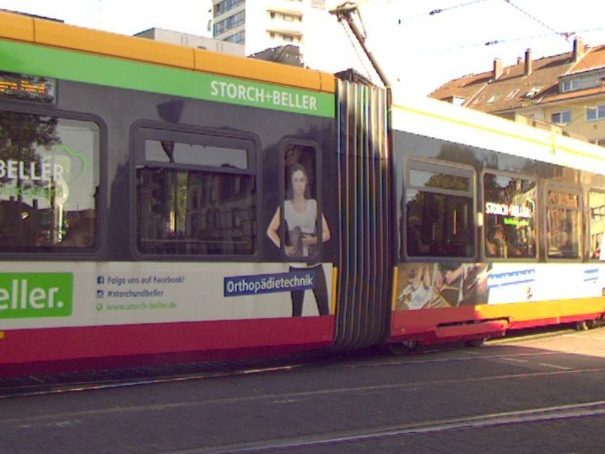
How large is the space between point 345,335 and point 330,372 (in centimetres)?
66

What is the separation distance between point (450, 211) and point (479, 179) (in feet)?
15.1

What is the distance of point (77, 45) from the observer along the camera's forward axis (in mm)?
7410

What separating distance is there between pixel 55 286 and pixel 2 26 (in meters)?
2.19

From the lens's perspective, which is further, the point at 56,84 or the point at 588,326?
the point at 588,326

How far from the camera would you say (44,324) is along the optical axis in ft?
23.3

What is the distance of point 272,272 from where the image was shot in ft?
28.7

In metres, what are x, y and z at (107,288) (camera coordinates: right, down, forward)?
(-1.79, 0.54, 7.48)

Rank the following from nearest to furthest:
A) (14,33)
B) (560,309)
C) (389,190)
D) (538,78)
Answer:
(14,33)
(389,190)
(560,309)
(538,78)

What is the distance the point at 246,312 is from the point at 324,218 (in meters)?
1.46

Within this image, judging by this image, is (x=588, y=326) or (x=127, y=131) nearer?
(x=127, y=131)

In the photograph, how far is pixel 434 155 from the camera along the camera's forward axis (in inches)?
428

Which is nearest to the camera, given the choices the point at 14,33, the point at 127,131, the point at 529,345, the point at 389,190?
the point at 14,33

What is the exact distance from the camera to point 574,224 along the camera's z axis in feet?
49.5

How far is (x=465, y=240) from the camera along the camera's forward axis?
520 inches

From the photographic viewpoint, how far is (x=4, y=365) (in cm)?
695

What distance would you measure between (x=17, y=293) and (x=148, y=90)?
2.27m

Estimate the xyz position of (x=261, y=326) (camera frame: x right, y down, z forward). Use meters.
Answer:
(-0.44, 1.01, 8.70)

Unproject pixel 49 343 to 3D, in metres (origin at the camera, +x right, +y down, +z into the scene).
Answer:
(-2.21, 0.97, 7.06)

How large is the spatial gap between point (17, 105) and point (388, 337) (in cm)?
553

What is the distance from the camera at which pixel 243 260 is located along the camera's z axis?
8.50 meters

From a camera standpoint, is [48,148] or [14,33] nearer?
[14,33]

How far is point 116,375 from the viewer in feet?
27.2
